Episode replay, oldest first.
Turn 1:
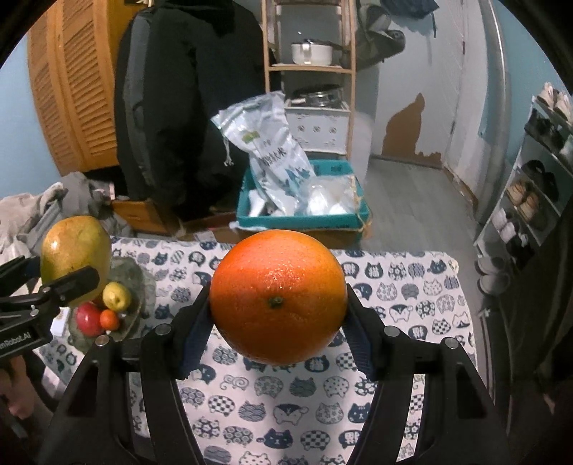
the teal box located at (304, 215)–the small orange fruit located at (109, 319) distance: 0.524 m
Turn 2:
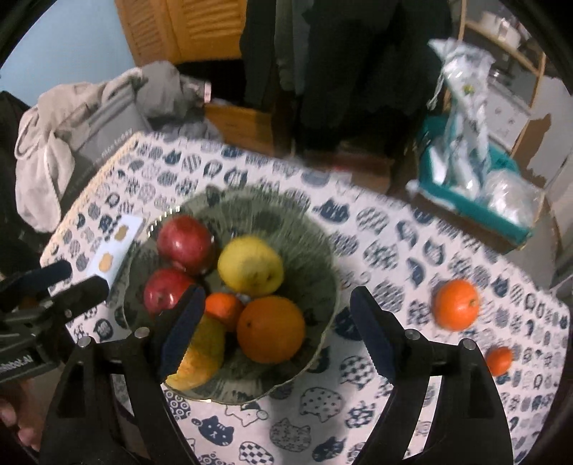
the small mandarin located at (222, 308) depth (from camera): 0.200 m
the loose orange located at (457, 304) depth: 0.166 m
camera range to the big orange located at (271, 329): 0.168 m
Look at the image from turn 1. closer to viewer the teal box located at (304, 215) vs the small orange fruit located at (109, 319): The small orange fruit
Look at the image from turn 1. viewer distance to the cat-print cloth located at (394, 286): 0.371 m
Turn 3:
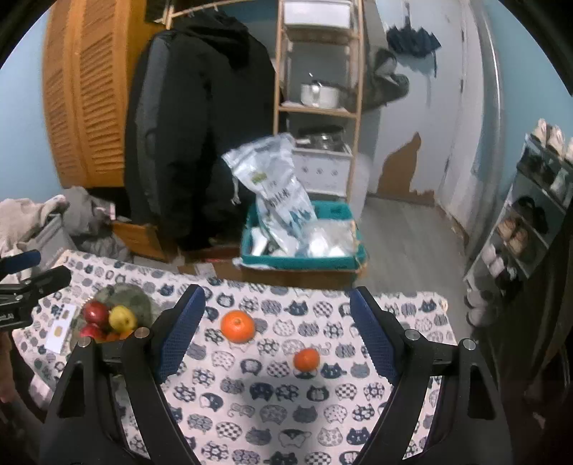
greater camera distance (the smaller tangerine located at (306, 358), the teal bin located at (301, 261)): The teal bin
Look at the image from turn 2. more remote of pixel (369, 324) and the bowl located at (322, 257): The bowl located at (322, 257)
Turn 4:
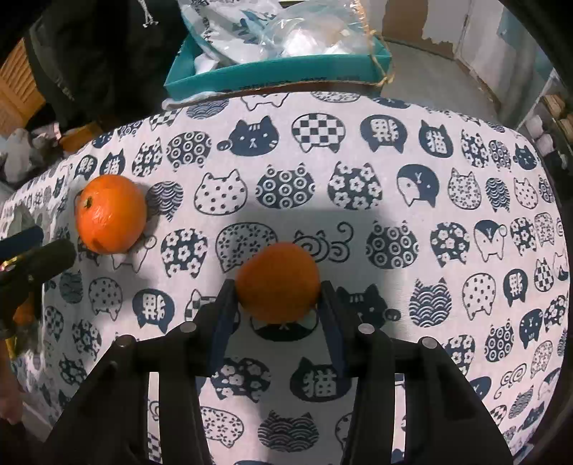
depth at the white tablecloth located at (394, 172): 0.143 m
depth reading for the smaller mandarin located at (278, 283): 0.098 m
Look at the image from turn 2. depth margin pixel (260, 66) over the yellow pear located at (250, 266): 0.233 m
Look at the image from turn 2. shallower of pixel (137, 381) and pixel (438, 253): Pixel (137, 381)
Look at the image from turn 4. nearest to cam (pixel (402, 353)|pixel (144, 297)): Pixel (402, 353)
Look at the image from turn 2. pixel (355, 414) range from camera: 0.150 m
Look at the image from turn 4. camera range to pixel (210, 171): 0.161 m
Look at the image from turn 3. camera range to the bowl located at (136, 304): 0.422 m
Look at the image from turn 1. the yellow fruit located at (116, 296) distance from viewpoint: 0.325 m
